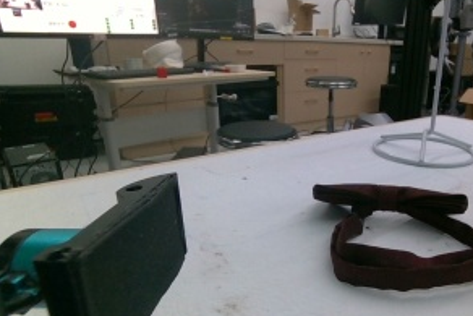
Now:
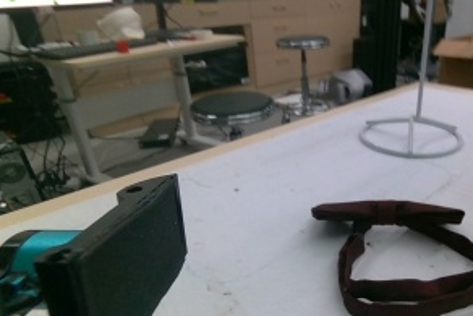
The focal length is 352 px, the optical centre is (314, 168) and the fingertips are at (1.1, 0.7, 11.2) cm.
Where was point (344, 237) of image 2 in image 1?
[343, 218]
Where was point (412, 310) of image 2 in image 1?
[402, 276]
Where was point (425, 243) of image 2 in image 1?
[426, 231]
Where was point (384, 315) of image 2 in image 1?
[373, 280]
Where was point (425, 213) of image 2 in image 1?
[427, 197]
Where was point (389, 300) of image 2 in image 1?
[380, 266]
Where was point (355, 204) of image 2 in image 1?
[356, 186]
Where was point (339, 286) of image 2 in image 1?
[331, 255]
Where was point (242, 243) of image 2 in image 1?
[241, 218]
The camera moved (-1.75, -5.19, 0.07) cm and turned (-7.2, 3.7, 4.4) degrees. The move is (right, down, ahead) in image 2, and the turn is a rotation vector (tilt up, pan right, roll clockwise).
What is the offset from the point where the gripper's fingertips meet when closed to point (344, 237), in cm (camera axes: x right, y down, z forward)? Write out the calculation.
In image 1: (343, 218)
Lens distortion: small
Without the rotation = (343, 218) rotated by (7.2, -3.7, -4.4) degrees = (322, 172)
Disparity in y = 172 - 237 = -65 px
Pixels from centre = 172 - 168 = 4 px
Depth = (focal length * move down - pixels from centre * move ahead) / disparity = (352 * (-5.19) - 4 * 0.07) / (-65) = (-1826.88 - 0.28) / (-65) = -1827.16 / (-65) = 28.1 cm
Right of the camera = (x - centre x) * depth / focal length = (344 - 314) * 28.1 / 352 = 2.4 cm
Down from the camera = (y - centre y) * depth / focal length = (237 - 168) * 28.1 / 352 = 5.5 cm
Offset = (right, down, depth) - fingertips = (2.4, 5.5, 28.1) - (1.1, 0.7, 11.2) = (1.3, 4.8, 16.9) cm
Would the fingertips close on that exact spot? no
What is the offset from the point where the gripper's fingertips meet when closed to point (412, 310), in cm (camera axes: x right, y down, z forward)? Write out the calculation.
In image 1: (402, 276)
Lens distortion: small
Without the rotation = (402, 276) rotated by (7.2, -3.7, -4.4) degrees = (382, 222)
Disparity in y = 222 - 310 = -88 px
Pixels from centre = 222 - 168 = 54 px
Depth = (focal length * move down - pixels from centre * move ahead) / disparity = (352 * (-5.19) - 54 * 0.07) / (-88) = (-1826.88 - 3.78) / (-88) = -1830.66 / (-88) = 20.8 cm
Right of the camera = (x - centre x) * depth / focal length = (412 - 314) * 20.8 / 352 = 5.8 cm
Down from the camera = (y - centre y) * depth / focal length = (310 - 168) * 20.8 / 352 = 8.4 cm
Offset = (right, down, depth) - fingertips = (5.8, 8.4, 20.8) - (1.1, 0.7, 11.2) = (4.7, 7.7, 9.6) cm
Would the fingertips close on that exact spot? no
